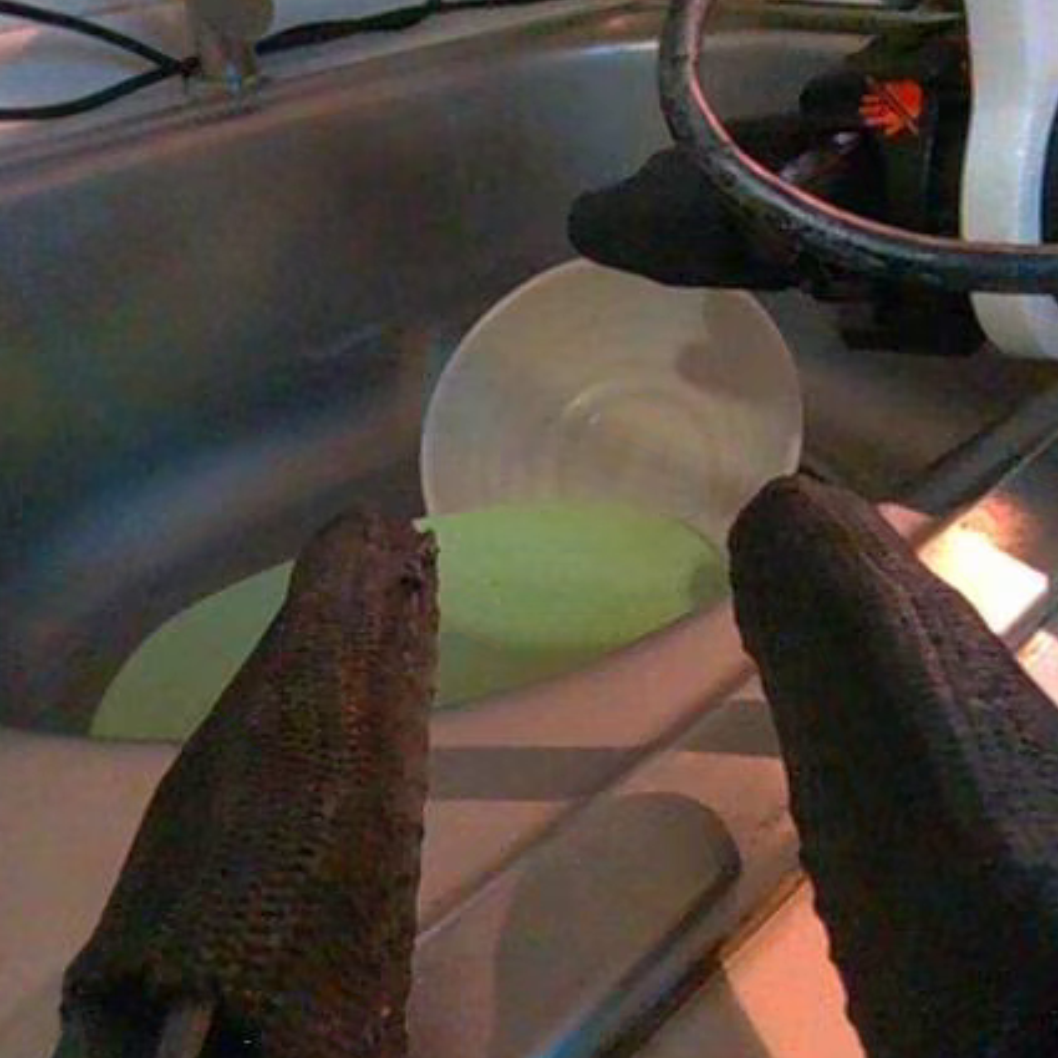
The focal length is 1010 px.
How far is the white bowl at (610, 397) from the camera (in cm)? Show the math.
Actual size ≈ 15.5 cm
Edge pixels: (438, 379), (800, 418)
Size in pixels = √((800 - 438)² + (418 - 379)²) = 364 px
Depth = focal length · actual size / size in pixels = 1010 · 15.5 / 364 = 43.0 cm
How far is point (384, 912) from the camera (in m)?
0.065
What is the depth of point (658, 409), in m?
0.445
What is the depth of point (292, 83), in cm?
46.4
